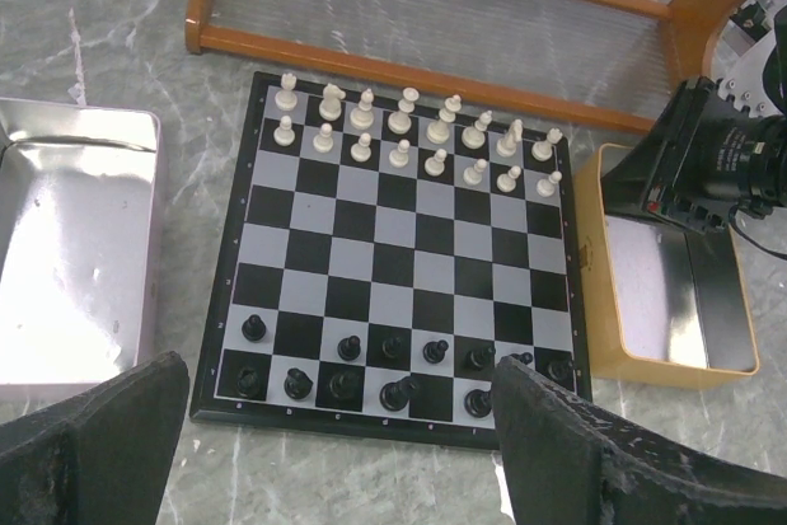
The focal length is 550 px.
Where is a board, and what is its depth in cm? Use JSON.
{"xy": [374, 251], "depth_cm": 40.9}
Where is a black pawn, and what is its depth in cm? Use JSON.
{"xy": [434, 351], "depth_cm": 38.0}
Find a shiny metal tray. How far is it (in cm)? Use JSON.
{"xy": [37, 314], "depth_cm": 35.6}
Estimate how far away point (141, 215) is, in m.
0.396
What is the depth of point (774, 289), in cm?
50.3
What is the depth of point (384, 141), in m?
0.449
